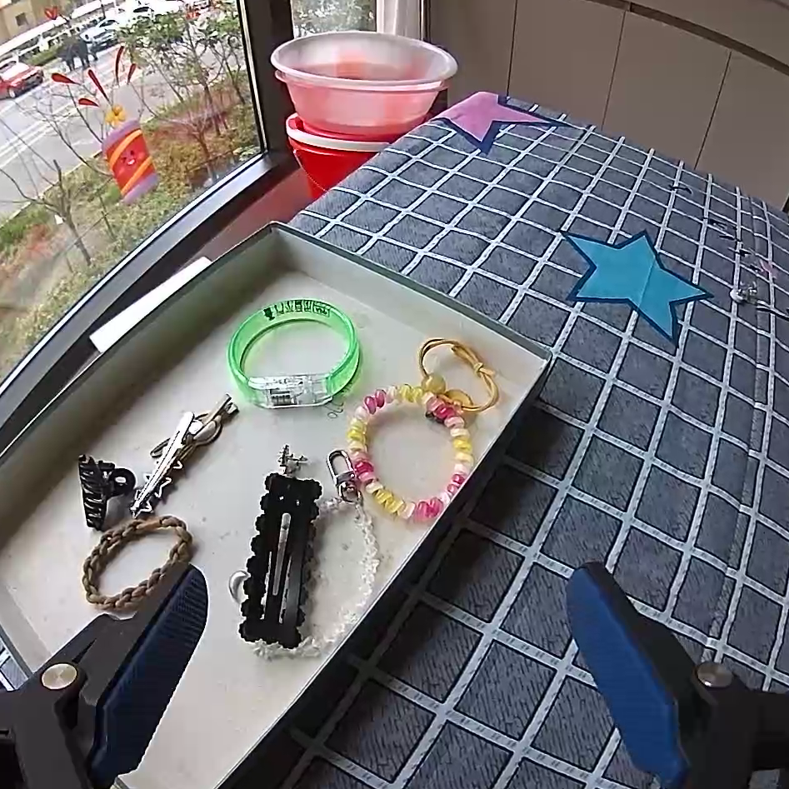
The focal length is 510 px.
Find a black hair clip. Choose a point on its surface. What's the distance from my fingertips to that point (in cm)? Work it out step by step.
Where the fingertips would meet: pixel (388, 575), depth ≈ 12.9 cm
Black hair clip: pixel (289, 506), depth ≈ 23.8 cm
Ahead = object depth - fingertip depth = 23.8 - 12.9 = 10.9 cm
Right of the fingertips ≈ -4.6 cm
Down from the fingertips ≈ -0.2 cm
Total distance = √(ahead² + right² + down²) = √(10.9² + (-4.6)² + (-0.2)²) = 11.8 cm
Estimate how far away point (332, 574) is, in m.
0.233
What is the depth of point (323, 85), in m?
0.821
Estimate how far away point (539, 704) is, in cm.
20.1
